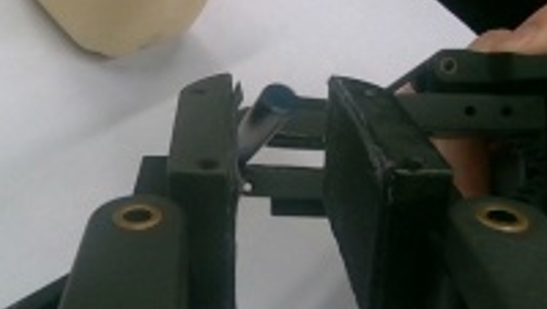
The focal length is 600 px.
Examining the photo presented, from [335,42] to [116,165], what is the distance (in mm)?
207

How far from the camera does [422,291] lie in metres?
0.084

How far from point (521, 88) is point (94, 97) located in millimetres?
190

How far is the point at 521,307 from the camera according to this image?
60 mm

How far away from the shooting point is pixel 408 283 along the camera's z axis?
84 mm

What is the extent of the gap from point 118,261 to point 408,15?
464 millimetres

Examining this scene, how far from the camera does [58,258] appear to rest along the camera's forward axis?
0.741 ft

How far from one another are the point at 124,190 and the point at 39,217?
0.040 metres

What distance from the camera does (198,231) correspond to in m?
0.081

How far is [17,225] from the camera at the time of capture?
0.224 metres

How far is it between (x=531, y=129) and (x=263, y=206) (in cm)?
15.2

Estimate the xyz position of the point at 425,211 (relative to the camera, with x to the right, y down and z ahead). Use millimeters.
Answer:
(20, 7, 80)

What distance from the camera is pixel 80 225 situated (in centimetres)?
23.9

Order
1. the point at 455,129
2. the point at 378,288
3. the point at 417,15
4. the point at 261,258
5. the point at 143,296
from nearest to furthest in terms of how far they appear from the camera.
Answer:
the point at 143,296, the point at 378,288, the point at 455,129, the point at 261,258, the point at 417,15

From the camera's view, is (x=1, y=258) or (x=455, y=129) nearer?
(x=455, y=129)

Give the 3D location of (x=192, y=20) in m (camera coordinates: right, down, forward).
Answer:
(-0.045, -0.074, 0.322)

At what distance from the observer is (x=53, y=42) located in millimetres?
285

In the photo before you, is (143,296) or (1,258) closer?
(143,296)

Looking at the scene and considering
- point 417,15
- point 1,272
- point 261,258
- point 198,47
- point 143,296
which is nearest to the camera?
point 143,296

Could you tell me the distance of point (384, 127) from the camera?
0.091 metres

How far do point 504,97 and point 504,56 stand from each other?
11 millimetres

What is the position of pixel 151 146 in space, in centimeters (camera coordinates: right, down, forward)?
(-5.9, -0.4, 28.1)

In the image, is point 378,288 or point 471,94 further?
point 471,94
